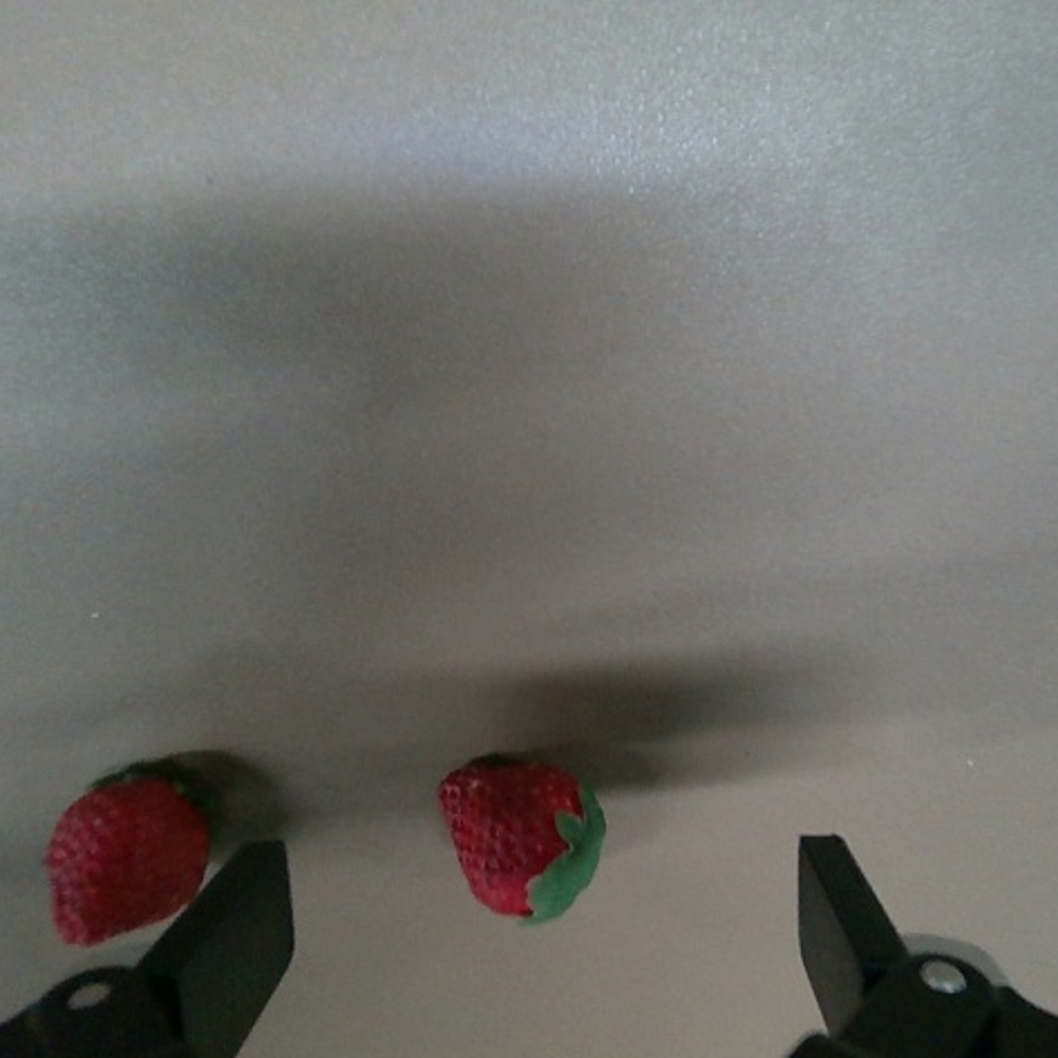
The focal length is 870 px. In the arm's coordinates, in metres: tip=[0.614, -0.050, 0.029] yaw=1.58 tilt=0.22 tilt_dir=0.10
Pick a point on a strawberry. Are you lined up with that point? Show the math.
Strawberry: at (524, 826)
Going straight down, the gripper lands at: (548, 793)
Error right in the image ≈ -0.005 m
Error up in the image ≈ -0.004 m
Image right, in the arm's axes = (cos(yaw), sin(yaw)) = (cos(1.58), sin(1.58)) = (-0.009, 1.000)
Image up, in the arm's axes = (-sin(yaw), cos(yaw)) = (-1.000, -0.009)
Move = error right × image right + error up × image up = -0.005 × (-0.009, 1.000) + (-0.004) × (-1.000, -0.009) = (0.004, -0.005) m
New position = tip + move = (0.614, -0.050) + (0.004, -0.005) = (0.618, -0.055) m
Length of the move = √(0.004² + (-0.005)²) = 0.006 m
Lined up (within 0.02 m)? 0.006 < 0.02, so yes
